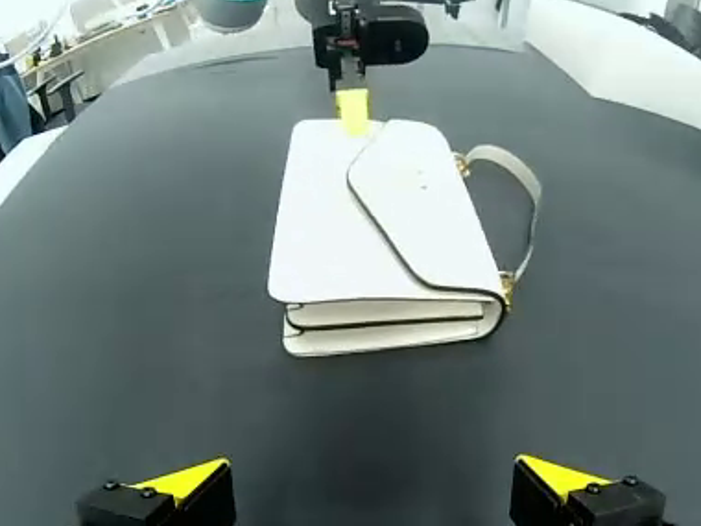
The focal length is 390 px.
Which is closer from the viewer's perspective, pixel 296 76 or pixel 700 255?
pixel 700 255

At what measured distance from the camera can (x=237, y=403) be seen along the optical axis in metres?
0.22

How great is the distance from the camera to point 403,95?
501mm

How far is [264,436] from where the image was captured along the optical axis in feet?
0.66

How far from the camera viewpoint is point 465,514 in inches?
6.49

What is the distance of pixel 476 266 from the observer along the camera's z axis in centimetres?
21.2

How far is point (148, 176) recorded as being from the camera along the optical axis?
0.40 meters

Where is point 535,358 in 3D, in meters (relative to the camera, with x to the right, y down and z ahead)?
(0.120, 0.059, 0.226)

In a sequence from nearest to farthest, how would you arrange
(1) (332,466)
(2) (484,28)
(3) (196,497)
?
1. (3) (196,497)
2. (1) (332,466)
3. (2) (484,28)

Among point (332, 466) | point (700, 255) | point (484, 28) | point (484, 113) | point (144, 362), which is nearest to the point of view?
point (332, 466)

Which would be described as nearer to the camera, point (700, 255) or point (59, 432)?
point (59, 432)

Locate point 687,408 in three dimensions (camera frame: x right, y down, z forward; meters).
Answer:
(0.241, 0.094, 0.187)

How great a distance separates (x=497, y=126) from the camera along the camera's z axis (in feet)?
1.44

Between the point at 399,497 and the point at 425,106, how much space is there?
1.479 feet

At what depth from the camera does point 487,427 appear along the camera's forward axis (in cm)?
19.8

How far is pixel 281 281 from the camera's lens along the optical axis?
0.659 feet

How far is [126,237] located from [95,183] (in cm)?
15.9

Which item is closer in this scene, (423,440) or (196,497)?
(196,497)

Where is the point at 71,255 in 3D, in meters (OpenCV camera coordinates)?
(-0.284, -0.019, 0.324)

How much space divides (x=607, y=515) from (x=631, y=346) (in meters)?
0.23

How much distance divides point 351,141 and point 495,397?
0.699 feet

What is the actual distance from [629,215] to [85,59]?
143.61 inches

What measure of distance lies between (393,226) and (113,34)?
3.30m
